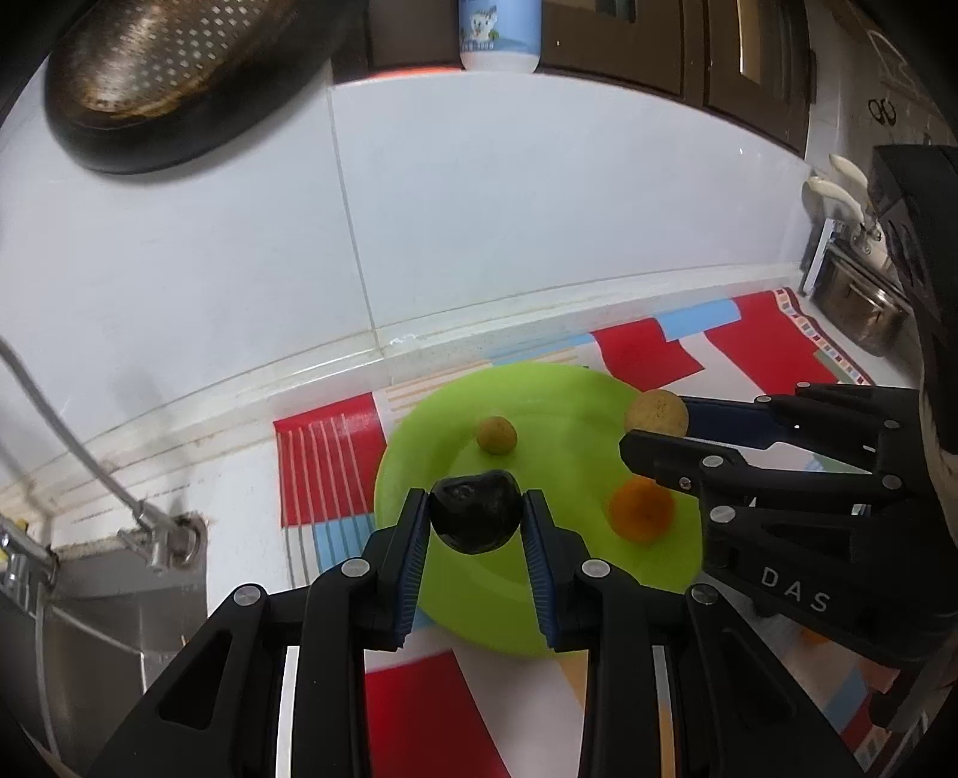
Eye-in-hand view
Q1. Please identify which of the small yellow-green fruit located at 496,435 and the black fruit located at 475,517 is nearest the camera.
A1. black fruit

Q2. Could you tell me the width of the small yellow-green fruit located at 496,435? Report lengths in m. Number only.
A2. 0.029

Q3. Let me check the distance from the green plate located at 454,605 to the small yellow-green fruit located at 496,435. Report lengths in m. Number only.
A3. 0.113

Q4. Quick one: depth of the orange? Report lengths in m. Number only.
A4. 0.182

